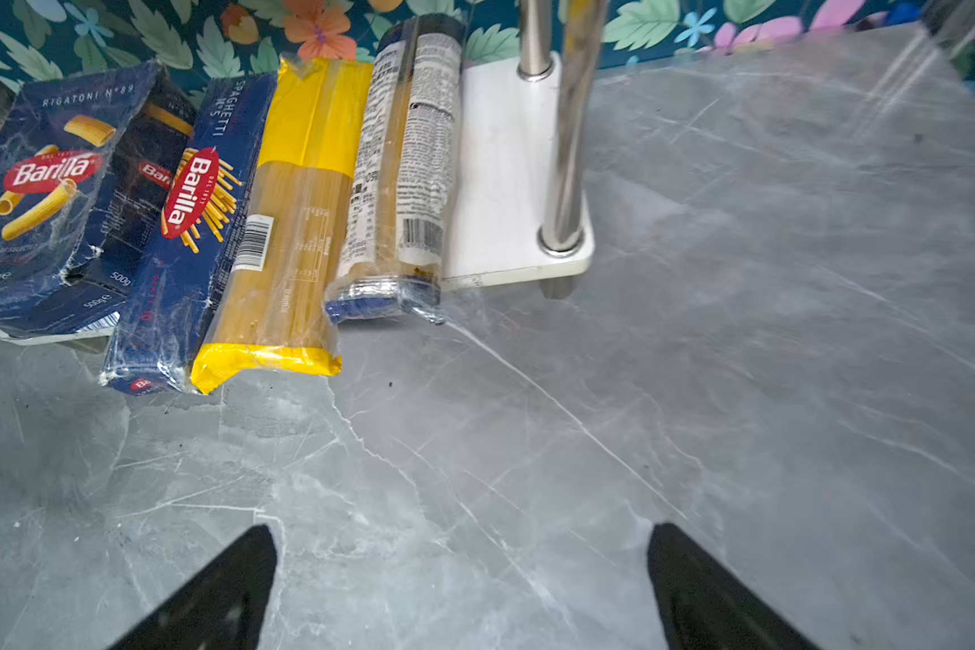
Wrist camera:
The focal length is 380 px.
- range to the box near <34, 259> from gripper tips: 34 cm
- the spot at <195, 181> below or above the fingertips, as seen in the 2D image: Above
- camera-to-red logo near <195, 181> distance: 28 cm
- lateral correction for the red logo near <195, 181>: Left
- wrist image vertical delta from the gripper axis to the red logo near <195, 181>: Up 5 cm
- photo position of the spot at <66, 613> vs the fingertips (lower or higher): Lower
